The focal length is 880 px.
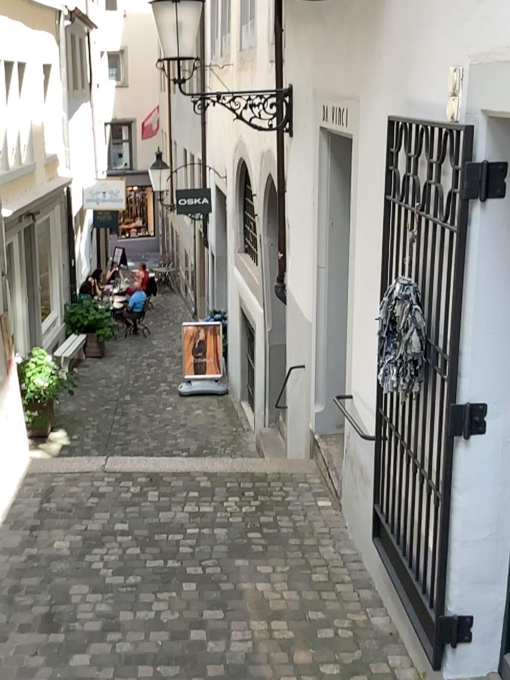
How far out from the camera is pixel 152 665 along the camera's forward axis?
3850 mm

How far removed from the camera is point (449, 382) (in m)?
3.20

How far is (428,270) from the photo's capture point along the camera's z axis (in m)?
3.43

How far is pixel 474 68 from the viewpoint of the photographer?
2.85 meters

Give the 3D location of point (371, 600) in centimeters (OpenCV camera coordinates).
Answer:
(58, 130, 451)

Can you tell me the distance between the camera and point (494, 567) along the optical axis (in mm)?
3318

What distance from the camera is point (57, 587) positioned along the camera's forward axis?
4591mm

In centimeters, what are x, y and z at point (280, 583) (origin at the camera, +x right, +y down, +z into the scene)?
(13, 128, 471)

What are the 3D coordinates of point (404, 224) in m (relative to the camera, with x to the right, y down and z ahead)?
(0.63, -0.49, 3.79)

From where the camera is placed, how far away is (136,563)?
4.93 meters

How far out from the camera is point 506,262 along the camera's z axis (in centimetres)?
303

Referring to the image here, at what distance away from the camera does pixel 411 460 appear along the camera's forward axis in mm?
3824
